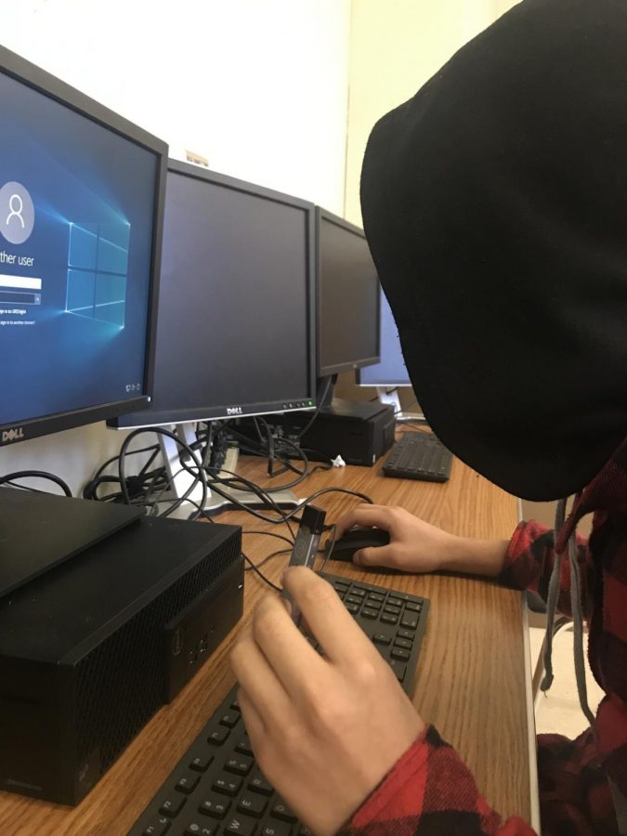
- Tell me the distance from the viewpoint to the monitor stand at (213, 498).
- about 1083 millimetres
